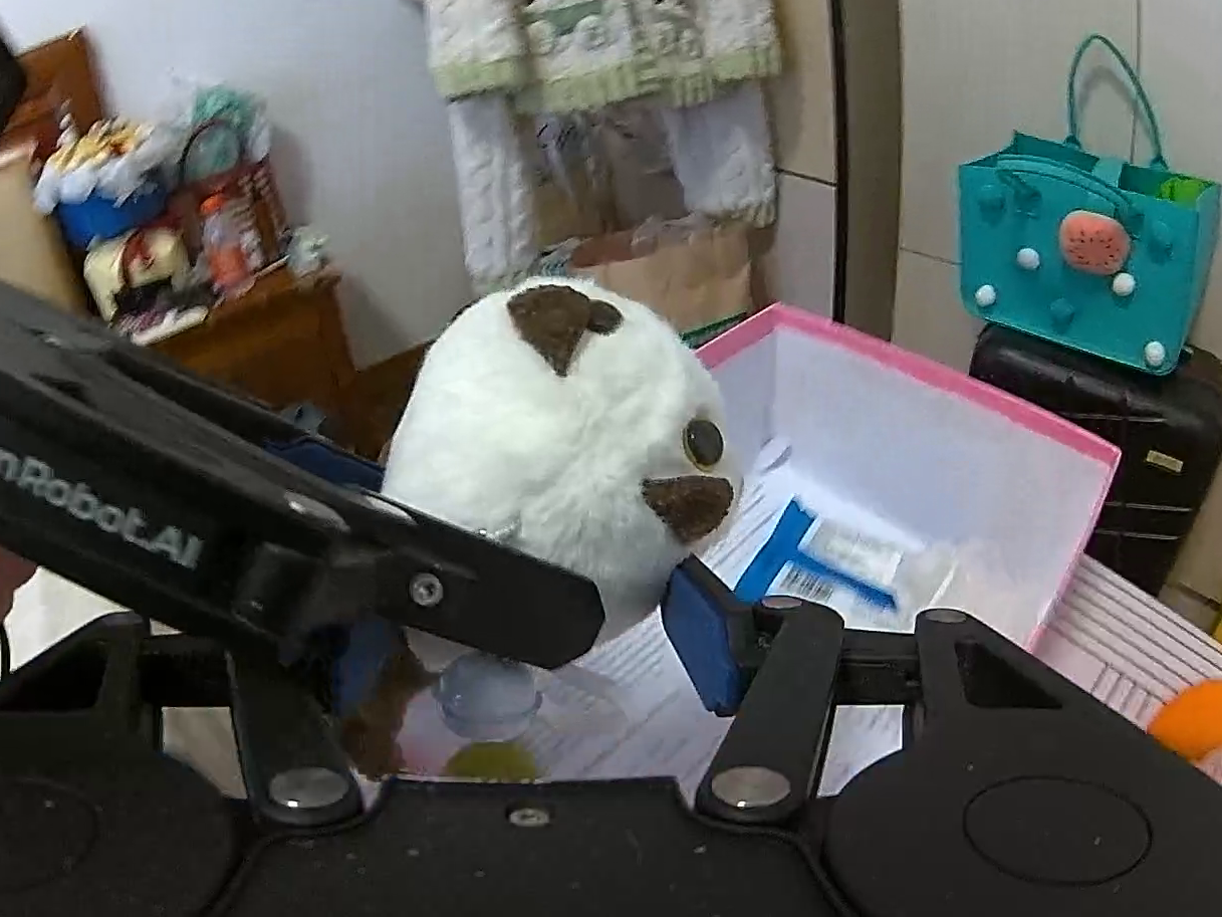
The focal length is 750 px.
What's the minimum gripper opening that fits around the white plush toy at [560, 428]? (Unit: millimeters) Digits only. 61
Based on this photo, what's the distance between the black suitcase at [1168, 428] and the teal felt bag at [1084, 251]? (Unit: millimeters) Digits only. 222
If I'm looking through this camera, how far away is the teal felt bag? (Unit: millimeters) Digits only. 611
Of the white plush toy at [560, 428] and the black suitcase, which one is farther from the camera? black suitcase
